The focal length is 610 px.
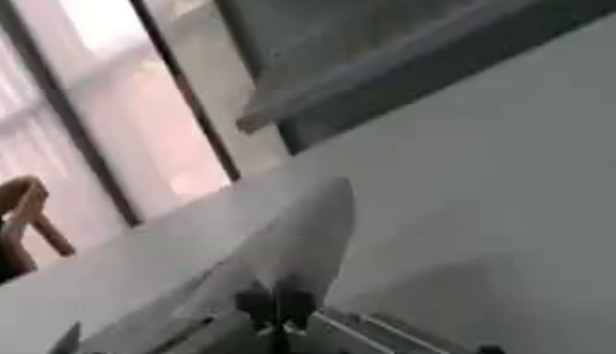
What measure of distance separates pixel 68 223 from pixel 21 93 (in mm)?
487

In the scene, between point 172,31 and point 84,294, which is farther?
point 172,31

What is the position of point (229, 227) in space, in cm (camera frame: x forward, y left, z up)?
(53.2, 7.0, -4.4)

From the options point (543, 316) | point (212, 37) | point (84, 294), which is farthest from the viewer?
point (212, 37)

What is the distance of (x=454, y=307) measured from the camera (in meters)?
0.30

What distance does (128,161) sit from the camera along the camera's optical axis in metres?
1.94

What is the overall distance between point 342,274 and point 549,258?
122mm

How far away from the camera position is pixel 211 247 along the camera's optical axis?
508 mm

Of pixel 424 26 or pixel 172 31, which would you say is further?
pixel 172 31

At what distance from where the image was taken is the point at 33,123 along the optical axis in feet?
6.39

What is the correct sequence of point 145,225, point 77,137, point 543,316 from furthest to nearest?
point 77,137, point 145,225, point 543,316

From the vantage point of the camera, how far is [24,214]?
1.57 metres

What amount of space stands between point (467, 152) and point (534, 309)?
0.606 feet

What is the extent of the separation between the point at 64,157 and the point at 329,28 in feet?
3.48

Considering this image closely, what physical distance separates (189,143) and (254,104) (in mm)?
717

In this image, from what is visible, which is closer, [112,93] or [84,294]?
[84,294]

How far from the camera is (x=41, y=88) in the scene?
72.89 inches

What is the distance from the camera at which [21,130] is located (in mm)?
1966

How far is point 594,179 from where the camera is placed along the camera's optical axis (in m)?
0.34

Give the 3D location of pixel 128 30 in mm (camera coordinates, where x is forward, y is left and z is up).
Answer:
(1752, 533, 435)

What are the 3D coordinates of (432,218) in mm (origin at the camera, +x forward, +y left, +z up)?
(384, -76, -25)

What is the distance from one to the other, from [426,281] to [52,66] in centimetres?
178.7

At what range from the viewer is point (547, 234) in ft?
1.03
